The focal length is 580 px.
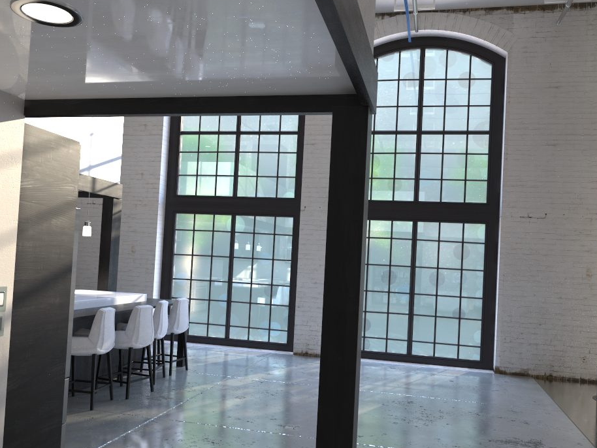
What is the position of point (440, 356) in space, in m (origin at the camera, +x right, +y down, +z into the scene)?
(2.19, 2.04, 8.90)

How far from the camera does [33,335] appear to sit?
3312mm

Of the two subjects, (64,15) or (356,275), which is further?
(356,275)

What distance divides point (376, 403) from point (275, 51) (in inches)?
191

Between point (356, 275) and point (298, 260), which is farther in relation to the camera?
point (298, 260)

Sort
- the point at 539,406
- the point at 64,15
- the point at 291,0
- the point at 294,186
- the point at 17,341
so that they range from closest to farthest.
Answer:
1. the point at 291,0
2. the point at 64,15
3. the point at 17,341
4. the point at 539,406
5. the point at 294,186

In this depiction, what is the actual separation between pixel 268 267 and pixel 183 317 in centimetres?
259

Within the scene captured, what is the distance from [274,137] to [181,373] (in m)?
4.32

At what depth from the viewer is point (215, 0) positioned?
1.78 m

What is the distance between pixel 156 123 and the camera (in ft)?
32.6

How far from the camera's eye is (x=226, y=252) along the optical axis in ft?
32.2

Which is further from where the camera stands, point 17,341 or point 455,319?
point 455,319

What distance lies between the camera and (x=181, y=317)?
7.20m

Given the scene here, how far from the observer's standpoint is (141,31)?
6.73ft

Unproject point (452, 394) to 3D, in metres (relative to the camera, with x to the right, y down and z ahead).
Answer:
(1.83, 2.03, 6.84)

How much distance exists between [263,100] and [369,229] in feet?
21.9

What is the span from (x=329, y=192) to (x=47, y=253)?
6.14 feet

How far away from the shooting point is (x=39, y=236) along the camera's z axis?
132 inches

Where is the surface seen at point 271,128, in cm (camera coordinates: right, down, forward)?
(-46, -161, 978)

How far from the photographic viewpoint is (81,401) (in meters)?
5.64

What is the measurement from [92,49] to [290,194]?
24.3ft

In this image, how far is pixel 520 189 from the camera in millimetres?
8513

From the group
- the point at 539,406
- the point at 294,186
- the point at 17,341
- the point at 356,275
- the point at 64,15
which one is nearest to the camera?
the point at 64,15
